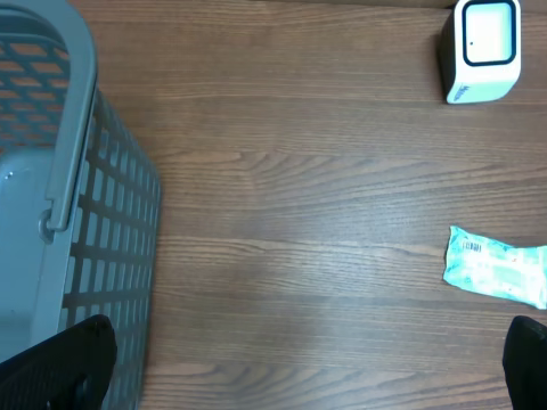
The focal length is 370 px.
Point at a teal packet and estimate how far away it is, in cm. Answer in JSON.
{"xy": [496, 269], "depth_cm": 49.6}
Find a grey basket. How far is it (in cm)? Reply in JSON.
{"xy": [49, 182], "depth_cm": 22.2}
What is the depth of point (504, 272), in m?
0.495
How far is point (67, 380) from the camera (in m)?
0.075
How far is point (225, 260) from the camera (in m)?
0.493
